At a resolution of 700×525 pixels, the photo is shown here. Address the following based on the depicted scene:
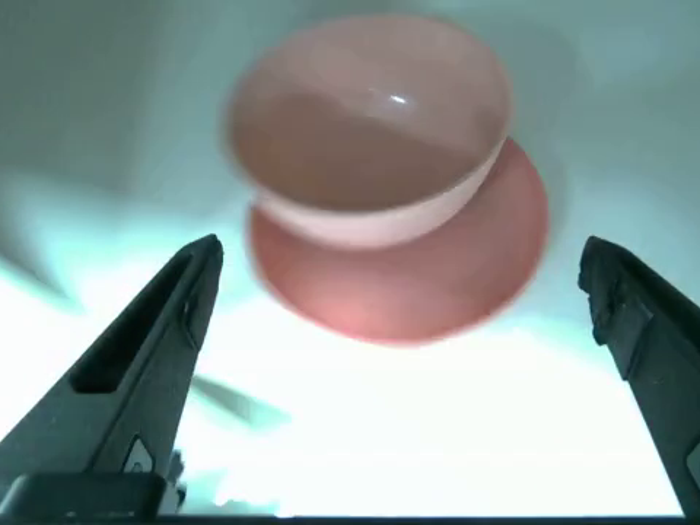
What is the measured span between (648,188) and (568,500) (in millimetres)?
165

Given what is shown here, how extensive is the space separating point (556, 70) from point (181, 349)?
0.294m

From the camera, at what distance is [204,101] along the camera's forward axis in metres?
0.333

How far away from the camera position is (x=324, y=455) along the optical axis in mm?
223

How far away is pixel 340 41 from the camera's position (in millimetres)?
267

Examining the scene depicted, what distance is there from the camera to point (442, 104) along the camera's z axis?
10.48 inches

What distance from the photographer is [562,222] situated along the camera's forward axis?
251mm

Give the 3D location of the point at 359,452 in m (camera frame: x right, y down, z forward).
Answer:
(0.005, 0.088, 0.221)

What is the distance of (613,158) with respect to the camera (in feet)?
0.860

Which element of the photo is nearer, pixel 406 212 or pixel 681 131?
pixel 406 212

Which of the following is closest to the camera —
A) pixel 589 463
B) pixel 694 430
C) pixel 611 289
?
pixel 694 430

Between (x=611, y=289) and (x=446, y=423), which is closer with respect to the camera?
(x=611, y=289)

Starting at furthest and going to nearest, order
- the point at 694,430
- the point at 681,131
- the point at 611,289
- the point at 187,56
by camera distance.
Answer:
the point at 187,56
the point at 681,131
the point at 611,289
the point at 694,430

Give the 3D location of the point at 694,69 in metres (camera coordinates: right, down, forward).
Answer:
(0.208, -0.117, 0.279)

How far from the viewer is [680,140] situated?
25.9cm

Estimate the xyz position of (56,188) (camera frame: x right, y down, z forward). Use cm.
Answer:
(-18.9, -4.7, 31.8)

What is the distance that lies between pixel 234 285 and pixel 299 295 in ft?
0.144

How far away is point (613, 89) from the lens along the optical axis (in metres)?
0.283

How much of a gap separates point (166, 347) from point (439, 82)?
0.731ft

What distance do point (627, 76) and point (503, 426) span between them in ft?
0.741

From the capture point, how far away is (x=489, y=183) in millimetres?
251

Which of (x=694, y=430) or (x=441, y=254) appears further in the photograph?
(x=441, y=254)
